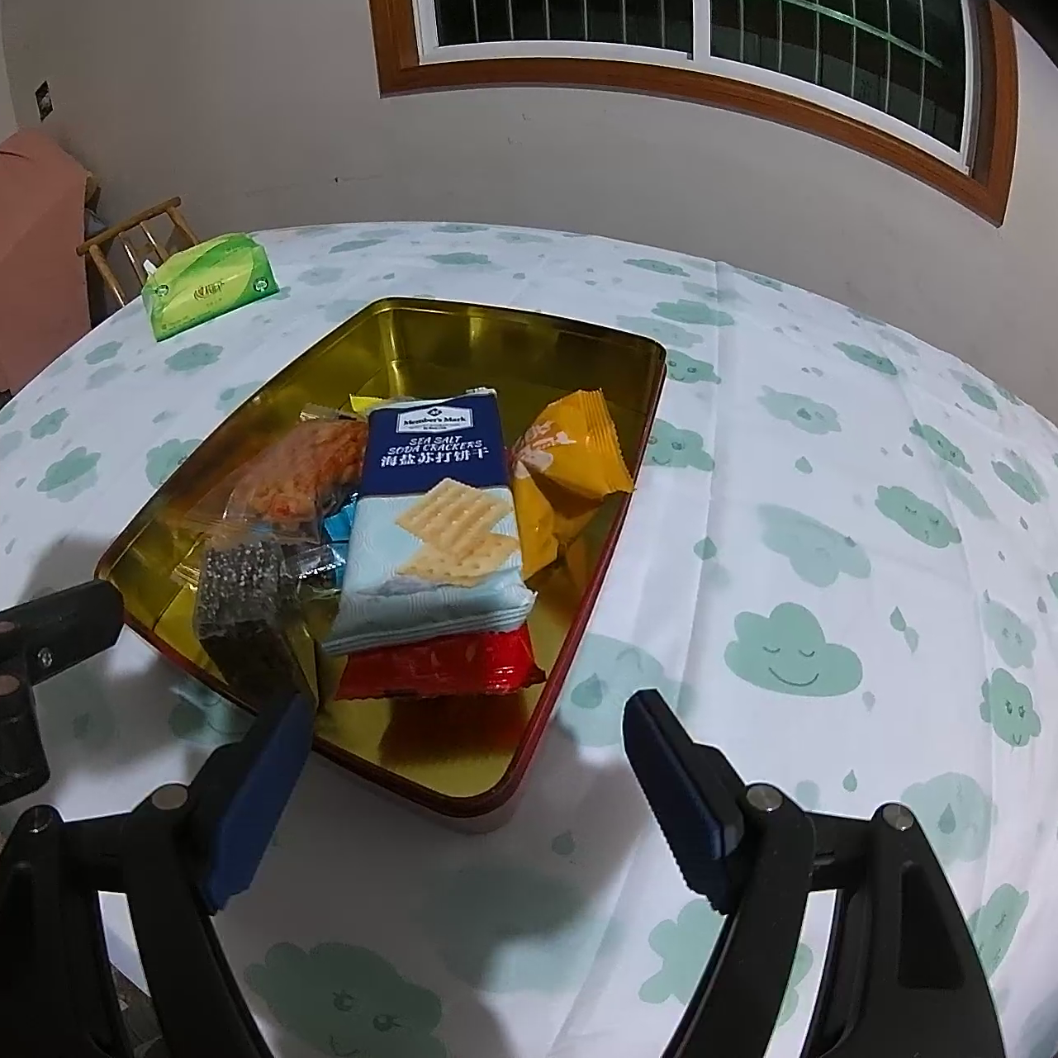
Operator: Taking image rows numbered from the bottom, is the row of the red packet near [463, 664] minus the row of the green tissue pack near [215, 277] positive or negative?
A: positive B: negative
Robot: B
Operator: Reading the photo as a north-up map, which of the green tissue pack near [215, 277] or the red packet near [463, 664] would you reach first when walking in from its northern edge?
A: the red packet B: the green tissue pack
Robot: B
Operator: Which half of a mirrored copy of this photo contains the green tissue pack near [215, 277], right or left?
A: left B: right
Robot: B
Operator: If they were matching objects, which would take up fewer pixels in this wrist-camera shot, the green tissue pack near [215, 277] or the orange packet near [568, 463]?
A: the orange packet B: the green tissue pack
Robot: B
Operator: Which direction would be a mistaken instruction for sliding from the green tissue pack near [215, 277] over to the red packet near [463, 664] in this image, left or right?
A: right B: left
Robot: B
